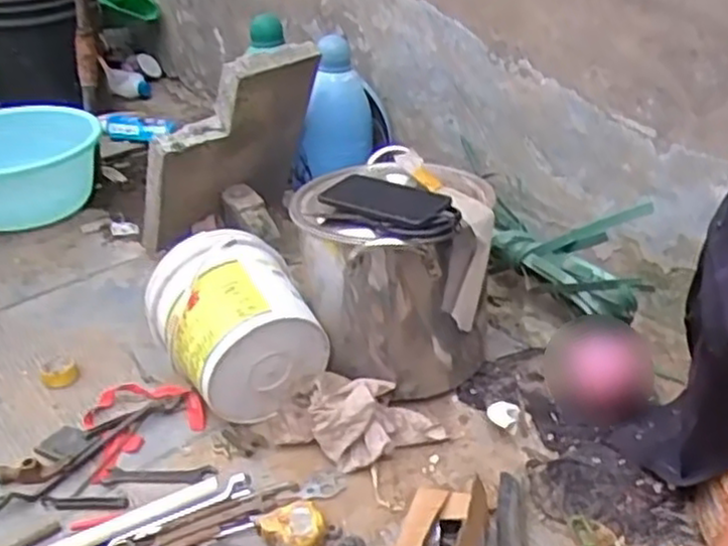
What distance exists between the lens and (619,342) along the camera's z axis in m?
1.01

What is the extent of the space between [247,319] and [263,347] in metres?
0.05

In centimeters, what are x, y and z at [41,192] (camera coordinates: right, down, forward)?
(-56.4, -14.0, 135.1)

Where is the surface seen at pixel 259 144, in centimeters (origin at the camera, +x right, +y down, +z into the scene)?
(-18.0, -22.1, 131.2)

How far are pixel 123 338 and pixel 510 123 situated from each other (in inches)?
27.77

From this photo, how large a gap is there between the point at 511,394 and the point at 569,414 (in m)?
0.10

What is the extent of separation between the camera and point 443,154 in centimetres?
137.8

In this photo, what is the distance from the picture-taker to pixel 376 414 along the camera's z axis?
3.089 feet

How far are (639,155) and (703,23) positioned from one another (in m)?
0.21

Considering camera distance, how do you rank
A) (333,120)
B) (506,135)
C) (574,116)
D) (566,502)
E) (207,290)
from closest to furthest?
(566,502), (207,290), (574,116), (506,135), (333,120)

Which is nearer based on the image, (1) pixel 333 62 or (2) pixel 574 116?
(2) pixel 574 116

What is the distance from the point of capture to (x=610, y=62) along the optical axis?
102.0 centimetres

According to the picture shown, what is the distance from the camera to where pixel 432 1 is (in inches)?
47.77

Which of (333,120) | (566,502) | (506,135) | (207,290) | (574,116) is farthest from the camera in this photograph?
(333,120)

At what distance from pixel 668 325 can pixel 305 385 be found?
1.813ft

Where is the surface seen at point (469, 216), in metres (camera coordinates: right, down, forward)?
(0.129, -0.069, 0.914)

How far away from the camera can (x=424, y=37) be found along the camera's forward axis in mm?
1268

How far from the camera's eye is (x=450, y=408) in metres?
1.02

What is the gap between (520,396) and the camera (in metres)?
1.00

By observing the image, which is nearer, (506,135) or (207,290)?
(207,290)

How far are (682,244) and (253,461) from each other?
659mm

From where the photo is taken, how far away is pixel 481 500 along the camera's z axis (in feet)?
2.63

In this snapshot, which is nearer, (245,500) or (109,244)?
(245,500)
